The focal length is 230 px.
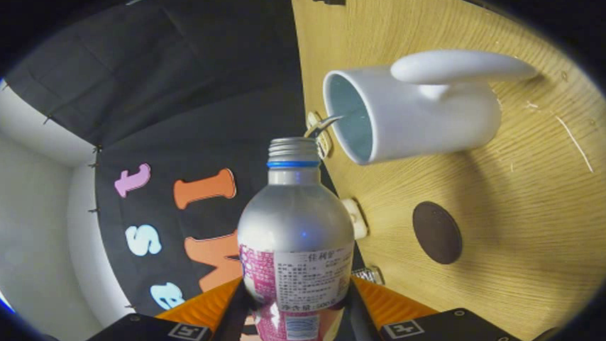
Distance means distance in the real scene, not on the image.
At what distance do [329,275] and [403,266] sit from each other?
266 millimetres

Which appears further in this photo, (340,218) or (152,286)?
(152,286)

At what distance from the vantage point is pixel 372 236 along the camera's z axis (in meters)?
0.42

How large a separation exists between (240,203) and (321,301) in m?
0.84

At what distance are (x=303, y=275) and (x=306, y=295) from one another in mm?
14

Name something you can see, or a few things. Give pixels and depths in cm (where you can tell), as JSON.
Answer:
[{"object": "round dark coaster", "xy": [436, 232], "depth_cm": 19.1}, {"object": "wooden table", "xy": [538, 217]}, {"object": "thin stream", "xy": [324, 123]}, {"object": "white mug", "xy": [414, 115], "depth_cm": 9.0}]

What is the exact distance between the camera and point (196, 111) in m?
0.96

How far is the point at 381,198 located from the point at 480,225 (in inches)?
7.64

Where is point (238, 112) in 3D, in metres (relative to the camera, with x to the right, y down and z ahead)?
(-0.272, -0.296, 0.956)

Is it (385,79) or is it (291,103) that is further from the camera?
(291,103)

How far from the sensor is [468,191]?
134mm

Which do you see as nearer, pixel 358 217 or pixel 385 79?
pixel 385 79

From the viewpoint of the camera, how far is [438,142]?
100 mm

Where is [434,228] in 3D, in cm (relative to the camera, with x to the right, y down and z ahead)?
(12.9, 6.0, 19.4)

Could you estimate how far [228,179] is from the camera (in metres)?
0.92

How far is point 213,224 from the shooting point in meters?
0.87

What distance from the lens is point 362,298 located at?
98 mm

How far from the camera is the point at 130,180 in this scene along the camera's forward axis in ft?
3.03
